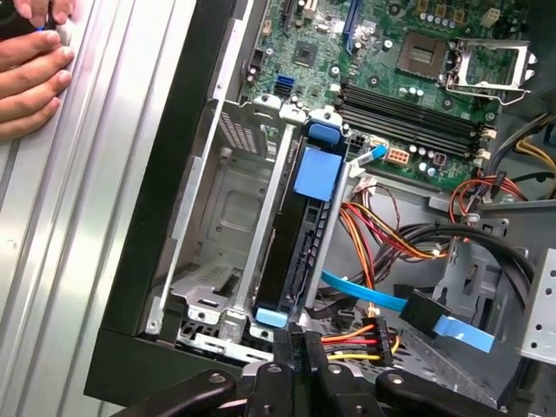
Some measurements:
| distance from camera to point (268, 133) | 252 millimeters |
| camera depth of point (274, 101) | 193 millimeters |
| range point (302, 74) to point (268, 133) | 124 millimeters |
| point (340, 243) observed depth | 350 millimeters |
| point (302, 74) observed depth | 341 millimeters |
| Distance (point (166, 45), point (340, 243)) | 277 millimeters |
| point (166, 45) distance from viewpoint | 361 millimeters |
